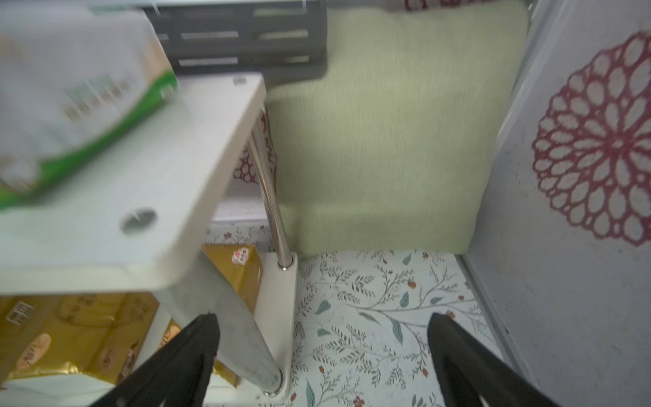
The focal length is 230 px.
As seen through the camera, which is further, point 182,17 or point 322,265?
point 322,265

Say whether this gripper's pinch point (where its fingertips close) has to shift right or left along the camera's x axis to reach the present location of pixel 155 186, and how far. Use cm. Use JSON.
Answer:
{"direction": "left", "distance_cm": 8.0}

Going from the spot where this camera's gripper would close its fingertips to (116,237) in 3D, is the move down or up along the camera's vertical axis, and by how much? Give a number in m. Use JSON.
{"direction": "up", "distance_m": 0.037}

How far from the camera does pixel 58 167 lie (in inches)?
4.28

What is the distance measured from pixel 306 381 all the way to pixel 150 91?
386 millimetres

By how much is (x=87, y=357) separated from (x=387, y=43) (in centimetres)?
48.8

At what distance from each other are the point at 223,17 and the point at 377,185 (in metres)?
0.304

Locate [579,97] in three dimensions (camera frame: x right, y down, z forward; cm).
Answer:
(33.0, -12.2, 29.0)

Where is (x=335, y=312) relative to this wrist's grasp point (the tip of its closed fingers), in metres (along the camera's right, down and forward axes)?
(0.022, 0.139, 0.314)

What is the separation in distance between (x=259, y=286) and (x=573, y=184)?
0.472 m

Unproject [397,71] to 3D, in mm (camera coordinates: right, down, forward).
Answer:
(96, -153, 291)

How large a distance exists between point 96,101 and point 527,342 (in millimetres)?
604

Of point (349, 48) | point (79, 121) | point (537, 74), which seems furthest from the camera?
point (537, 74)

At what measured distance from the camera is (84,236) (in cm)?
8.8

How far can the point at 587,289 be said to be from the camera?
29.4 centimetres

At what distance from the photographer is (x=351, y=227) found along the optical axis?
41.2 cm

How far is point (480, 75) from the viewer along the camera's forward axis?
0.998 feet

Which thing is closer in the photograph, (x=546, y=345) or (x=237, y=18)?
(x=237, y=18)

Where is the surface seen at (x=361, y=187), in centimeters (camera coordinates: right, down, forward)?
(6.3, -1.8, 36.6)

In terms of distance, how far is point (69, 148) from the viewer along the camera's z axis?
11.2 centimetres

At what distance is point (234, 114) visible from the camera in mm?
159

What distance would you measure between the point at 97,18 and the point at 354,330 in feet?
1.439

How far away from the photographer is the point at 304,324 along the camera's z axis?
39.8 cm

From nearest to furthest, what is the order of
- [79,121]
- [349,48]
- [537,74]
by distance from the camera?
[79,121]
[349,48]
[537,74]

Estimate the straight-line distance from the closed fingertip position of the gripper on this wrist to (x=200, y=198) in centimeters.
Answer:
7.6

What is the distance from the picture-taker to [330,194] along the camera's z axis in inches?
14.92

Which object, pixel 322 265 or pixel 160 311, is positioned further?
pixel 322 265
